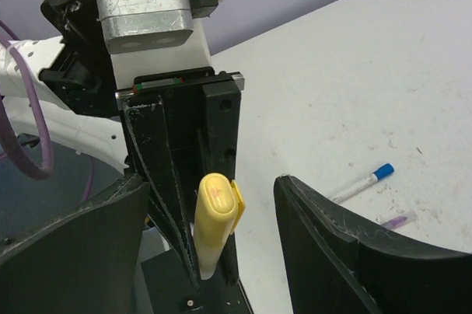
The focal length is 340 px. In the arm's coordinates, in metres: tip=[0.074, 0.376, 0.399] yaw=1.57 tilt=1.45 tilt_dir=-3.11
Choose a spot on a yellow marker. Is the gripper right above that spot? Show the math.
Yellow marker: pixel (219, 207)
Where the gripper would land: (209, 179)
Gap right in the image ≈ 0.005 m
Gap up in the image ≈ -0.014 m
Image right, in the arm's axes = (cos(yaw), sin(yaw)) = (cos(1.57), sin(1.57)) = (0.001, 1.000)
Image up, in the arm's axes = (-sin(yaw), cos(yaw)) = (-1.000, 0.001)
Move = gap right * image right + gap up * image up = 0.005 * (0.001, 1.000) + (-0.014) * (-1.000, 0.001) = (0.014, 0.005) m
Goal = tip + move = (0.074, 0.376) + (0.014, 0.005) = (0.088, 0.381) m
Length of the move = sqrt(0.014^2 + 0.005^2) = 0.015 m
Lined up (within 0.02 m)? 0.015 < 0.02, so yes
